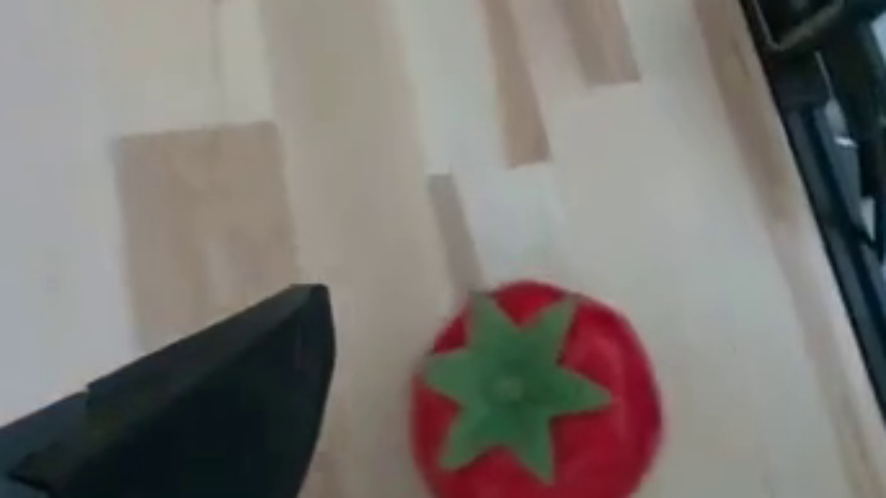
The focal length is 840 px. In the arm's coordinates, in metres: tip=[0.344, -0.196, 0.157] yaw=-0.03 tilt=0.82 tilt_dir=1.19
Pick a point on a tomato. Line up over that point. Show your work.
Tomato: at (533, 401)
Where the gripper would land: (463, 425)
Offset right in the picture ~ 0.016 m
Offset up in the picture ~ 0.006 m
Picture right, in the arm's axes = (cos(yaw), sin(yaw)) = (cos(-0.03), sin(-0.03)) = (1.000, -0.030)
Picture up, in the arm's axes = (-sin(yaw), cos(yaw)) = (0.030, 1.000)
Move = offset right * picture right + offset up * picture up = 0.016 * (1.000, -0.030) + 0.006 * (0.030, 1.000) = (0.016, 0.006) m
Target = tip + move = (0.344, -0.196) + (0.016, 0.006) = (0.360, -0.190) m
Length of the move = sqrt(0.016**2 + 0.006**2) = 0.017 m
Lined up to begin with (within 0.02 m)? 0.017 < 0.02, so yes
